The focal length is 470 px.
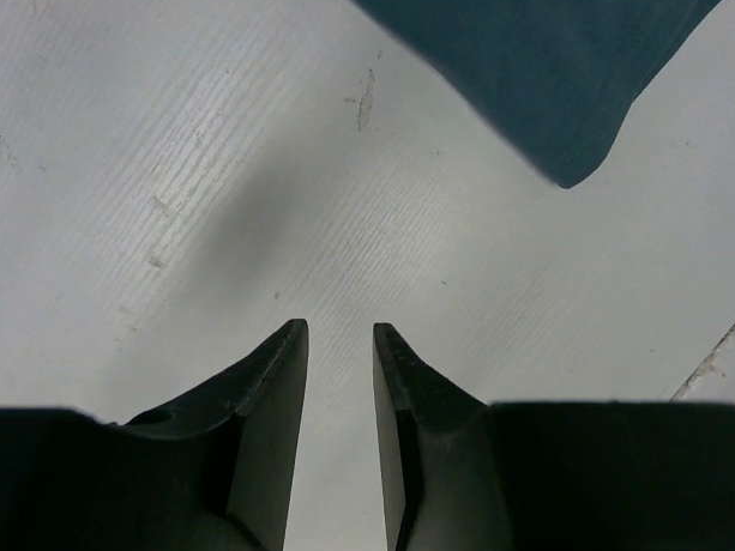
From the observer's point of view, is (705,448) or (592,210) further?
(592,210)

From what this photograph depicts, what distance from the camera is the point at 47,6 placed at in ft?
0.637

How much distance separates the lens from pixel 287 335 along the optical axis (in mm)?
125

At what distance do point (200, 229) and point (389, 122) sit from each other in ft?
0.356

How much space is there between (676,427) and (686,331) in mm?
336

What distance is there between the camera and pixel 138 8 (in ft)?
0.659

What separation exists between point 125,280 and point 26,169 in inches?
2.59

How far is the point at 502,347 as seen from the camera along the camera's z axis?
11.25 inches

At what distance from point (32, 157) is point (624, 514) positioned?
255 mm

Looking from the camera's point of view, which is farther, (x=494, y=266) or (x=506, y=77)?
(x=494, y=266)

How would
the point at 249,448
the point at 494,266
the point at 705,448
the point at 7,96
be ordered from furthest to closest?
the point at 494,266 > the point at 7,96 > the point at 249,448 > the point at 705,448

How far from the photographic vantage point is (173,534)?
0.169ft

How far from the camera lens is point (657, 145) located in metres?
0.270

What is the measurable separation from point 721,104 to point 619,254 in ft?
0.329

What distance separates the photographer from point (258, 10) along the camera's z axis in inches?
8.30

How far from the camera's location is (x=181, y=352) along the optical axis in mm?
247

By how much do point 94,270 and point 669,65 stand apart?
0.322 m

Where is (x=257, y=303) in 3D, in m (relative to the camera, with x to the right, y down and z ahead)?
(-0.059, 0.015, 0.248)

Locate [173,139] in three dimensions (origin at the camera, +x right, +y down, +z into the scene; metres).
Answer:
(-0.092, -0.064, 0.218)

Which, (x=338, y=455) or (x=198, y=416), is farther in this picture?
(x=338, y=455)

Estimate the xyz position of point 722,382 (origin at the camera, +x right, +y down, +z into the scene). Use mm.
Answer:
(248, 75, 330)

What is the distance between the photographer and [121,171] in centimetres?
21.7

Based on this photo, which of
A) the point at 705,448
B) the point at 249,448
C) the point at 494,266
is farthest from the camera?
the point at 494,266
